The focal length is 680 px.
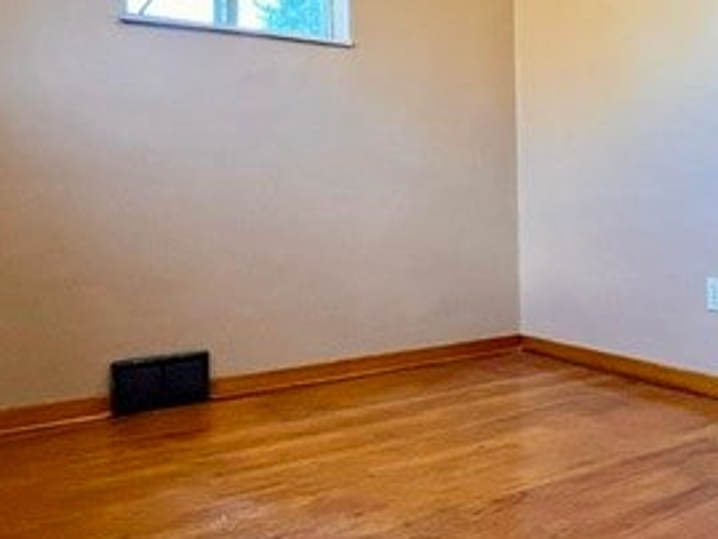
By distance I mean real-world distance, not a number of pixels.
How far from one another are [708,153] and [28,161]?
2.45 m

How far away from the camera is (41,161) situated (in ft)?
7.45

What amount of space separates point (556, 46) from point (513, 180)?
26.9 inches

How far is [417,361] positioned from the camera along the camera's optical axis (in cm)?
315

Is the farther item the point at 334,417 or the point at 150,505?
the point at 334,417

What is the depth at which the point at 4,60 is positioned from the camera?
218 centimetres

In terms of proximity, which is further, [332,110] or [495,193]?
[495,193]

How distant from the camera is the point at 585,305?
10.2 ft

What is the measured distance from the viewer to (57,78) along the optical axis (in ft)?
7.42

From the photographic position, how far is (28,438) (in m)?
2.27

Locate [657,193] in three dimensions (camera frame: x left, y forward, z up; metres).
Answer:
(-1.22, 2.74, 0.33)

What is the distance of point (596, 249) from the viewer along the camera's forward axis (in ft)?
9.94

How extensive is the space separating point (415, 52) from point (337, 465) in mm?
1866

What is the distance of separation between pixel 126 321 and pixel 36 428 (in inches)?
16.8

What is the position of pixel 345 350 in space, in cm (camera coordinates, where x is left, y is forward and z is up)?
(6, 297, -31)

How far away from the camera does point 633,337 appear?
290 centimetres

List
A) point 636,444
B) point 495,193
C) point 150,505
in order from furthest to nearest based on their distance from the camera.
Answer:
point 495,193 → point 636,444 → point 150,505

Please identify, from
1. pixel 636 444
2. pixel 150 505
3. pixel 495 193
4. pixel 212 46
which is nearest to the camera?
pixel 150 505

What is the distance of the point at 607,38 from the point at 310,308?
68.0 inches

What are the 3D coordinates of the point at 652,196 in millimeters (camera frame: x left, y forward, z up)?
(-1203, 2758, 321)

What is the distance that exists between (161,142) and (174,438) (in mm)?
1030

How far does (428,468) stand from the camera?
1.98 meters
